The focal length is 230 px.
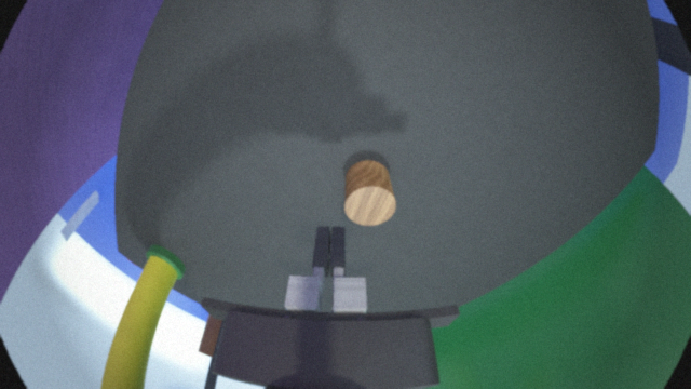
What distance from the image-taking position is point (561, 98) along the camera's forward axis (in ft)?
0.539

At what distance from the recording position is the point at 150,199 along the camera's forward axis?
261 mm

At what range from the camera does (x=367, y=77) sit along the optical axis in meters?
0.176

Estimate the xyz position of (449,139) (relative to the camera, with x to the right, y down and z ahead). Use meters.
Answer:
(0.103, -0.054, 0.209)

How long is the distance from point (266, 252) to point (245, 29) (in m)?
0.283

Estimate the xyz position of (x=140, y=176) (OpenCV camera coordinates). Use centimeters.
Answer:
(-28.8, -2.5, 23.6)

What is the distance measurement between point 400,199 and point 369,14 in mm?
189

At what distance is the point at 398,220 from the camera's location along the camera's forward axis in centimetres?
27.6

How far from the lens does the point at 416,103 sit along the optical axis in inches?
7.41

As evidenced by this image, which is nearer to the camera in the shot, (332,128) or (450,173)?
(332,128)

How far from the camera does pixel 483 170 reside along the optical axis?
0.228 metres

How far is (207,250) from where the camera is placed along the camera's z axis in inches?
12.81

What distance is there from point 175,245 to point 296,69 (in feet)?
1.180

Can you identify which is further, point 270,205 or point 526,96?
point 270,205

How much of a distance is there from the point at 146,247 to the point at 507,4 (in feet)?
2.156

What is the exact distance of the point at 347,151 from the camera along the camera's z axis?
0.220 metres
